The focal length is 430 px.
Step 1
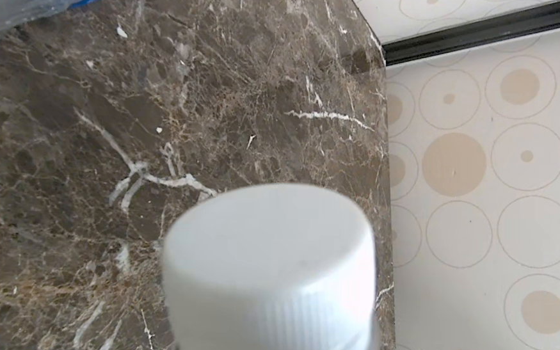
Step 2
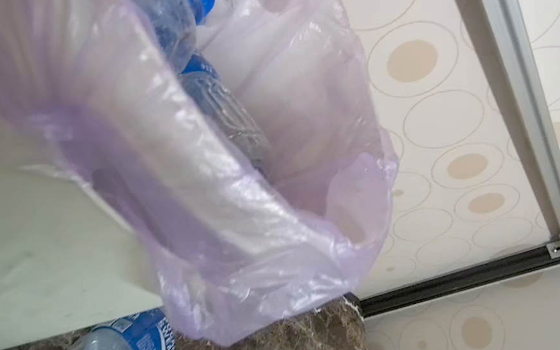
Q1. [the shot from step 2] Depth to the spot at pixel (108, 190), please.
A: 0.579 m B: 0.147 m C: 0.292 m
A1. B: 0.147 m

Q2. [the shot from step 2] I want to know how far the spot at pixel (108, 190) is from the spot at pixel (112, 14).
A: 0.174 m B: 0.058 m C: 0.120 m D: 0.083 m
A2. B: 0.058 m

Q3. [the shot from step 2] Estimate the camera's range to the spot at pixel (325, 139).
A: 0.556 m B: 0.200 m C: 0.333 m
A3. C: 0.333 m

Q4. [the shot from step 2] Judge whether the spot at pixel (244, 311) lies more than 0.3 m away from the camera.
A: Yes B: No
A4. B: No

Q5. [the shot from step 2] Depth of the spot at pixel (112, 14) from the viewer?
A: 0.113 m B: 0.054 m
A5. A: 0.113 m

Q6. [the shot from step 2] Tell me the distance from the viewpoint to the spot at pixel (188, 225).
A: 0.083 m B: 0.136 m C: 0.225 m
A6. B: 0.136 m

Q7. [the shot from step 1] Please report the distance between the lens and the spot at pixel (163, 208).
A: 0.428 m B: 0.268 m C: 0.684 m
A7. B: 0.268 m

